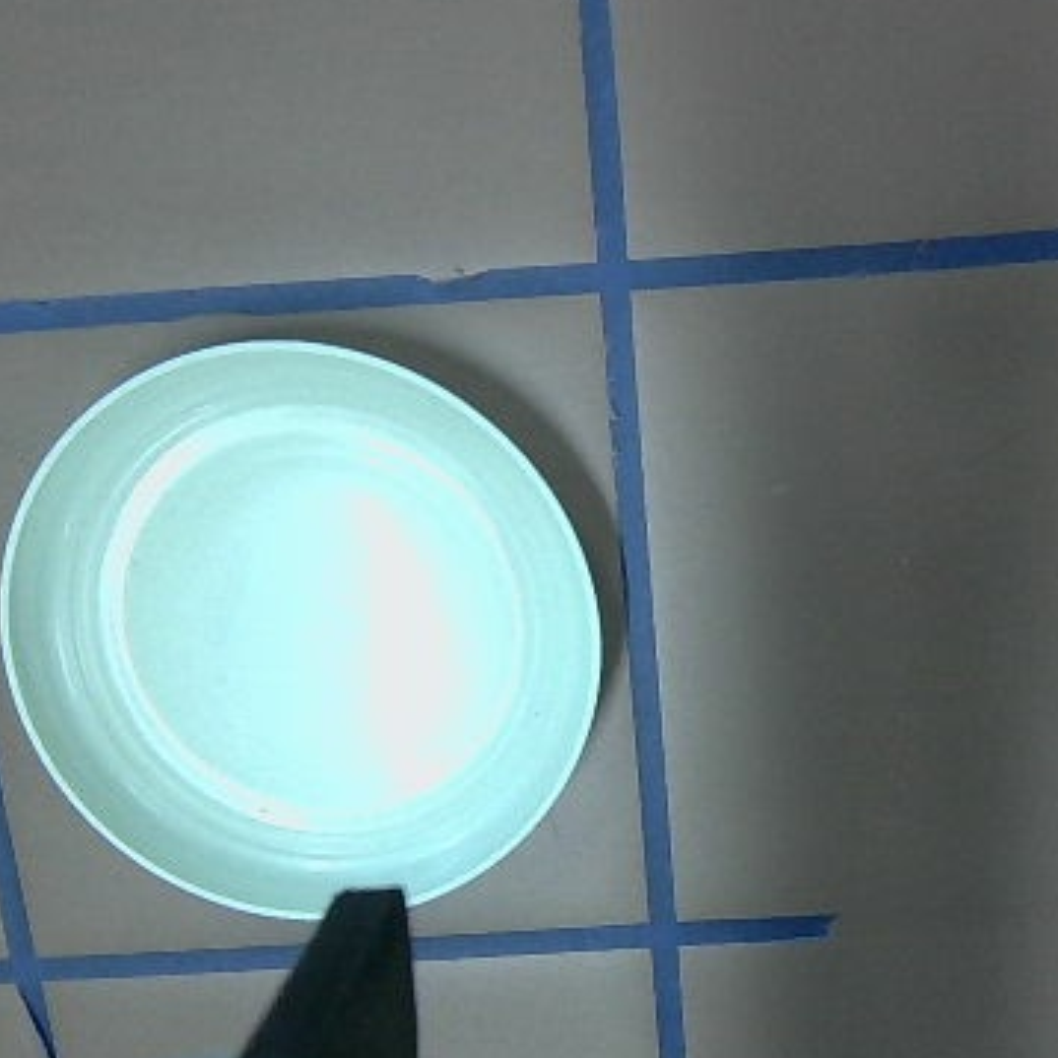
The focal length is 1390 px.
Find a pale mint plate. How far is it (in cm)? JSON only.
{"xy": [302, 630], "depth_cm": 47.1}
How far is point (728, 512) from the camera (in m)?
0.47
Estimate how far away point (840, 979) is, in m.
0.51
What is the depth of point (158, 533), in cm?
46.1
